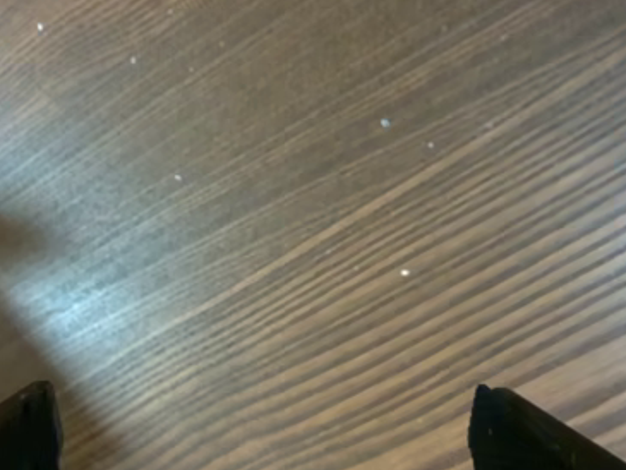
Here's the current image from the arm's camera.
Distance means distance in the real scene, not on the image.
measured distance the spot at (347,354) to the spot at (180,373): 8.5 centimetres
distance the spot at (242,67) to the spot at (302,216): 7.4 centimetres
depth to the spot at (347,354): 26.8 centimetres
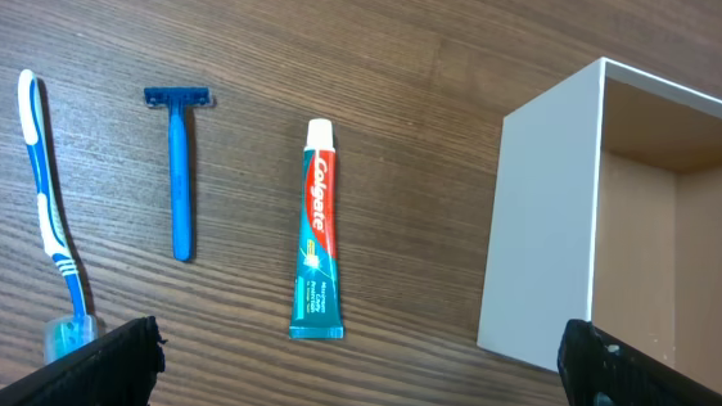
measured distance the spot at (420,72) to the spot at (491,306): 18.6 centimetres
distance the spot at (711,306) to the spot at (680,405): 35.6 centimetres
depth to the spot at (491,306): 29.9 centimetres
